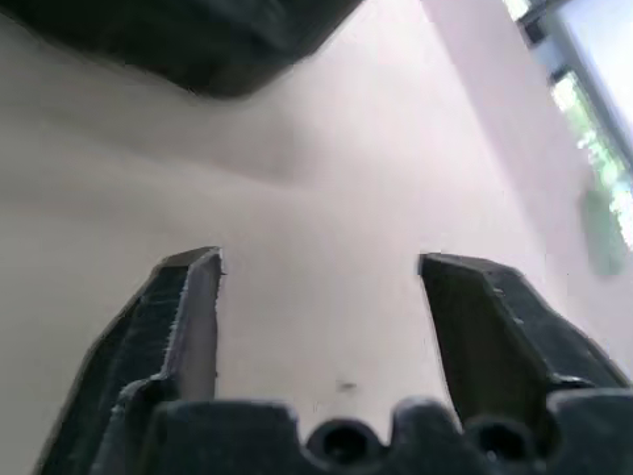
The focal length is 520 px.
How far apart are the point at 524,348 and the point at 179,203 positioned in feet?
0.281

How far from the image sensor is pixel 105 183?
4.39 inches

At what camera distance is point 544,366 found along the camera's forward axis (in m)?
0.065

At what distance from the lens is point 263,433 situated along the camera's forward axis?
2.20 inches

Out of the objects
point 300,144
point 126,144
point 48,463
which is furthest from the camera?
point 300,144

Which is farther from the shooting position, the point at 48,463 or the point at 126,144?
the point at 126,144

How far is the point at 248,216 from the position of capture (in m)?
0.143

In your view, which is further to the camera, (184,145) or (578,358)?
(184,145)

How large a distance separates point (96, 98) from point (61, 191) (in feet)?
0.101

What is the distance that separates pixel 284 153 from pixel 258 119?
0.014 m

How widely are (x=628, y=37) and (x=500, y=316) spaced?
0.946 m

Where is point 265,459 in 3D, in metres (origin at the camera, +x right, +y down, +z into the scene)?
(-0.005, 0.023, 0.053)

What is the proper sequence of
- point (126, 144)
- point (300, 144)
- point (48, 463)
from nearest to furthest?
point (48, 463) → point (126, 144) → point (300, 144)

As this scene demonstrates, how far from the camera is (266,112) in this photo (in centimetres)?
17.2

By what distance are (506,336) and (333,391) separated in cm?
7.1

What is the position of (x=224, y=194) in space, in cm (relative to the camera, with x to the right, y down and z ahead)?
(-2.5, -1.2, 14.0)

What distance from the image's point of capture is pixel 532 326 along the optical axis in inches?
2.83

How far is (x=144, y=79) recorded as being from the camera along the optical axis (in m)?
0.136

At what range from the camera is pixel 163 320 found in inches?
2.86

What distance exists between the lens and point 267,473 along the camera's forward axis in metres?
0.052

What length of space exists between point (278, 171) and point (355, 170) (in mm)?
49

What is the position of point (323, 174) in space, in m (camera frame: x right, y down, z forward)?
(0.002, -0.022, 0.185)
